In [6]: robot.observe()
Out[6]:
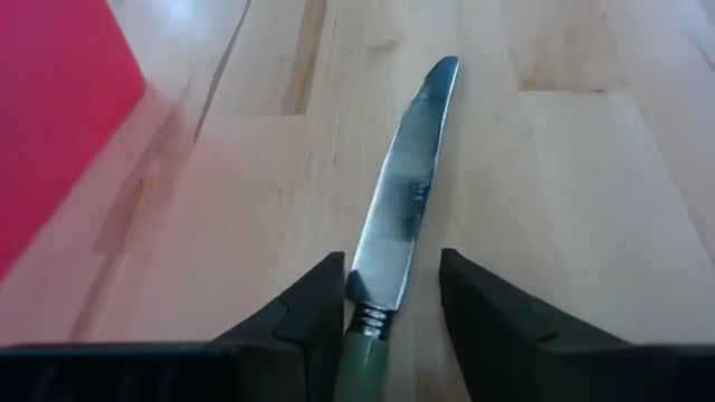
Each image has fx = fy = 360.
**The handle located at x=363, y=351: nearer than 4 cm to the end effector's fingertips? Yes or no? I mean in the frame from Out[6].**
Yes.

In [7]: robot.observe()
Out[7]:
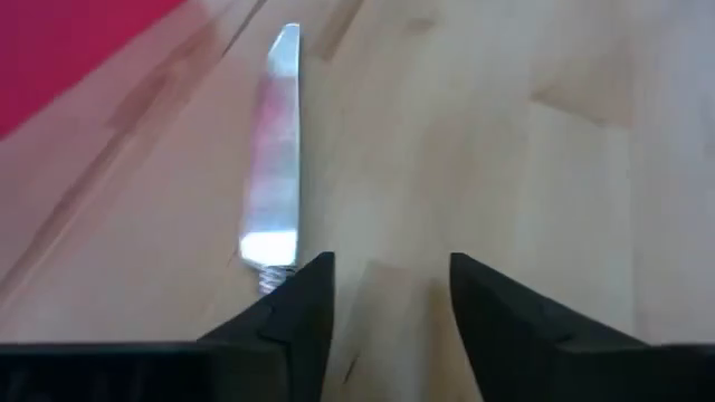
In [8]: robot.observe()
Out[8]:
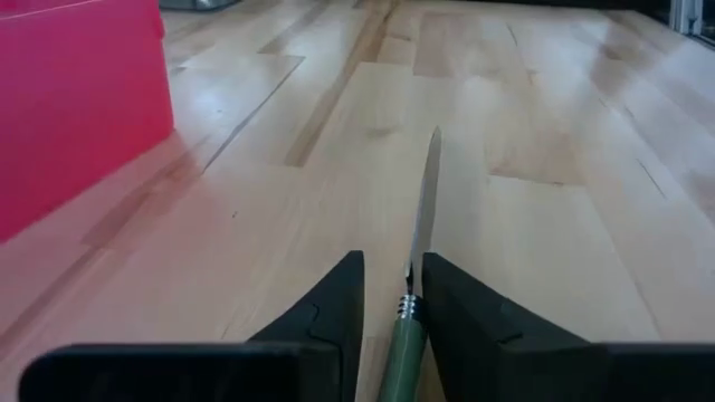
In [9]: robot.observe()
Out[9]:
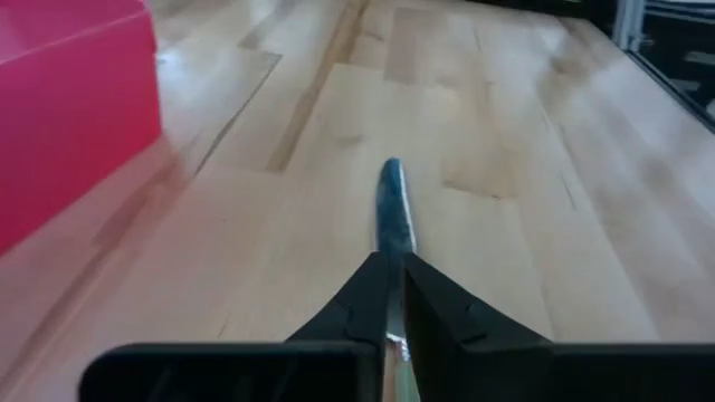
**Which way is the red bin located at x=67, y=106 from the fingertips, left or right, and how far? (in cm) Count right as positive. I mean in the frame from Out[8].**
-12.4

